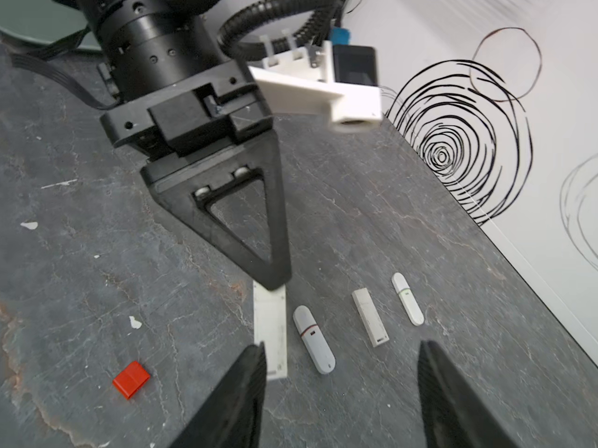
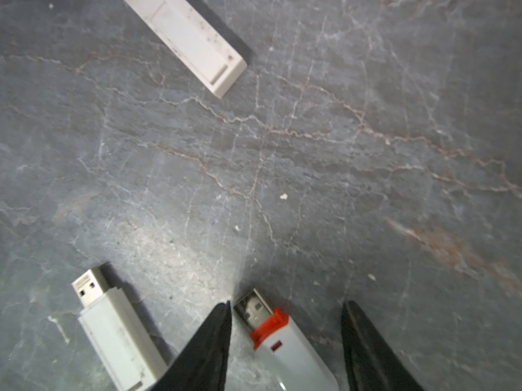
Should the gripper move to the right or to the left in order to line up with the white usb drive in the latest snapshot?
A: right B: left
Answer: B
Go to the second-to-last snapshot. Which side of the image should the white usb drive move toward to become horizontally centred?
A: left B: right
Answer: A
